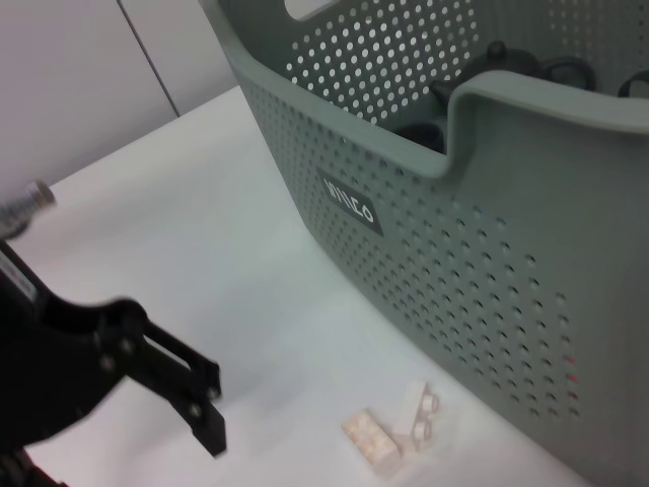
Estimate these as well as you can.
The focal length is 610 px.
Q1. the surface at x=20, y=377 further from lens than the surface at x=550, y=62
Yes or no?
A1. No.

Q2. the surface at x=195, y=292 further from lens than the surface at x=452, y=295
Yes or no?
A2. Yes.

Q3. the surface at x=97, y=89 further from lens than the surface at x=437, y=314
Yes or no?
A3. Yes.

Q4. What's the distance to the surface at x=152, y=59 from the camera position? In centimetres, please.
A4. 70.7

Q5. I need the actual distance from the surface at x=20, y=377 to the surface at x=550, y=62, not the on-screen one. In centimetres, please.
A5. 40.8

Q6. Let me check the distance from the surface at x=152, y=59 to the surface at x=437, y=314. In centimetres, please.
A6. 56.0

